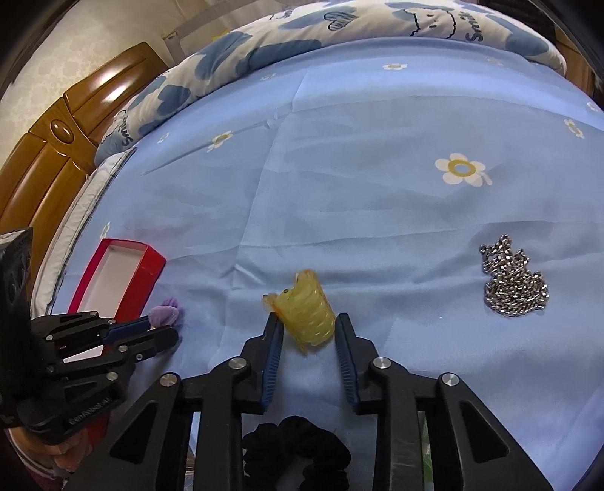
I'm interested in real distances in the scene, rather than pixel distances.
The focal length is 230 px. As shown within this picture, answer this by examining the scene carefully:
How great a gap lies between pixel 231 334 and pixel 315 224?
0.099 meters

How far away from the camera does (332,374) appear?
112 mm

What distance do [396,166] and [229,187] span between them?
0.169 metres

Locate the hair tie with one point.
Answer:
[165,313]

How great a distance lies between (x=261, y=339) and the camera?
0.306 feet

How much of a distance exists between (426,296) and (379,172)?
4.28 inches

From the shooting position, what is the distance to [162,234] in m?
0.243

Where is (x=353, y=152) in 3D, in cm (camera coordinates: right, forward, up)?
(4.4, 19.8, 10.0)

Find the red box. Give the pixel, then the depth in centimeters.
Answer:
[150, 272], 19.9 centimeters

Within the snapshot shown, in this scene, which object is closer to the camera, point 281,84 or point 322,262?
point 322,262

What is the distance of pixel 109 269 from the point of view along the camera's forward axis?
26.3cm

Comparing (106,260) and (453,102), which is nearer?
(453,102)

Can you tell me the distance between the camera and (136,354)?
4.46 inches

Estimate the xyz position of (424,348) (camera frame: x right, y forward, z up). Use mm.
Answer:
(62, 105, -47)

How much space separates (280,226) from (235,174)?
0.111 metres

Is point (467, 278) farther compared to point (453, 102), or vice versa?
point (453, 102)

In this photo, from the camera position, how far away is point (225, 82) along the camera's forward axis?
1.825ft

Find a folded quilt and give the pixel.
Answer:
[339, 34]

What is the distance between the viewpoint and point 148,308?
19.1 centimetres

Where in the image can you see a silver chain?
(513,283)

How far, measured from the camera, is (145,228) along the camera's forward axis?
0.884ft
